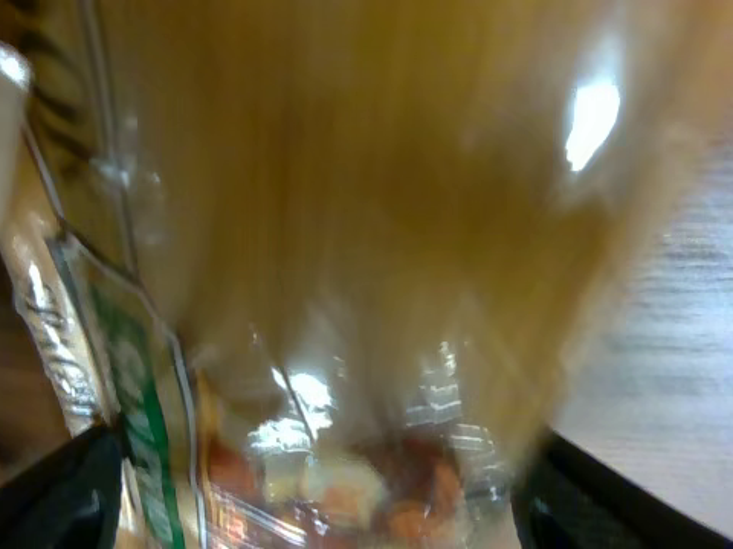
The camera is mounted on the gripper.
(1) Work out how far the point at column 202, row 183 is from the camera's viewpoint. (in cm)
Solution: 7.5 cm.
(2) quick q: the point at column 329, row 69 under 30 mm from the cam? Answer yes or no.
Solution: No.
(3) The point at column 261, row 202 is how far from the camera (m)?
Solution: 0.075 m.
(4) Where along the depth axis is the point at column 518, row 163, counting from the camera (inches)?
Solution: 2.8 in.
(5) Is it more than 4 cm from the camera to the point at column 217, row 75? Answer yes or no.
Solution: Yes.
